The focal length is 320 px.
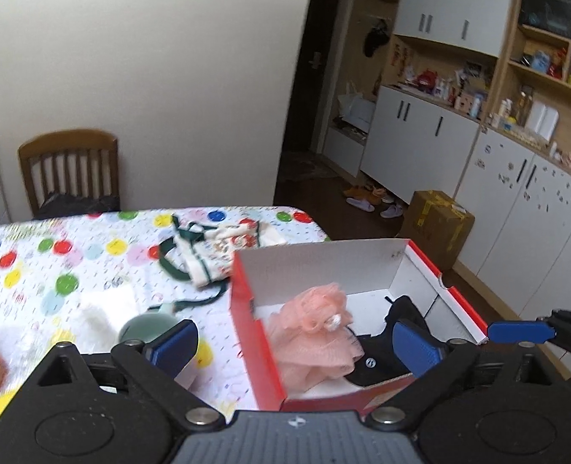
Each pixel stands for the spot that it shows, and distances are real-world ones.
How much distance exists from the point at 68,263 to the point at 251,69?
0.989m

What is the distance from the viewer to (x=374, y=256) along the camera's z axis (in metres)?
0.453

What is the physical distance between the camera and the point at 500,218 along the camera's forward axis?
59.03 inches

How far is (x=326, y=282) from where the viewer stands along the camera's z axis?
0.448 m

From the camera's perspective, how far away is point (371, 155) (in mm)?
2459

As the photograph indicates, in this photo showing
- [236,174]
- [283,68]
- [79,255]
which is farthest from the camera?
[236,174]

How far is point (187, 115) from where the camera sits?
111.1cm

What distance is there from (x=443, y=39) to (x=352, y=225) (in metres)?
1.460

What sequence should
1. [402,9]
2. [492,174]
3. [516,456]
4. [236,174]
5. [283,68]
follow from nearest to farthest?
[516,456] → [283,68] → [236,174] → [492,174] → [402,9]

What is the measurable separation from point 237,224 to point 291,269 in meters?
0.223

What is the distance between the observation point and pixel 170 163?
3.899ft

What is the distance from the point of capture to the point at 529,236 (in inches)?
52.72

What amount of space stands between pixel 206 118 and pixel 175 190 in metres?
0.328

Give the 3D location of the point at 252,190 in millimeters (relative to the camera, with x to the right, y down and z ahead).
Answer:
(-149, -188, 1432)

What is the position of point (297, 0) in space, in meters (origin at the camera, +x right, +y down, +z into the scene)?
(0.040, -0.918, 1.004)

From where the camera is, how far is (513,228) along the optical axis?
4.681ft

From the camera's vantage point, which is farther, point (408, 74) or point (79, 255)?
point (408, 74)

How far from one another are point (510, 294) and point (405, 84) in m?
1.751

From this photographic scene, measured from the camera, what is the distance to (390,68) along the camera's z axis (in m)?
2.166

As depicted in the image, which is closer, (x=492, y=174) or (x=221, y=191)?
(x=221, y=191)

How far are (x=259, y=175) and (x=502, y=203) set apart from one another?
52.84 inches

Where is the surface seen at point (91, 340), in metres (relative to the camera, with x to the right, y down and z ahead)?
(-0.248, 0.133, 0.329)

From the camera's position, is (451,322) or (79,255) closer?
(451,322)
